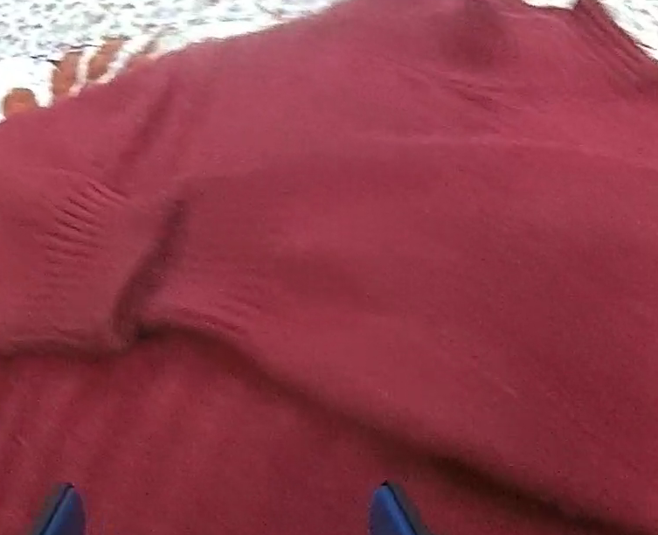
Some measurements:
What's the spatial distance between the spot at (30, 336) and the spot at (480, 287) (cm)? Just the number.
18.9
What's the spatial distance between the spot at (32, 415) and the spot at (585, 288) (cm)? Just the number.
22.3
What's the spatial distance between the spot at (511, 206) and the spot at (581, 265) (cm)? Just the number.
3.4
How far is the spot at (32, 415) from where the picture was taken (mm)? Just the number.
195
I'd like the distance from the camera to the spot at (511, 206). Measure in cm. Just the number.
19.5
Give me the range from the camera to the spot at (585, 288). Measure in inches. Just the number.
6.9
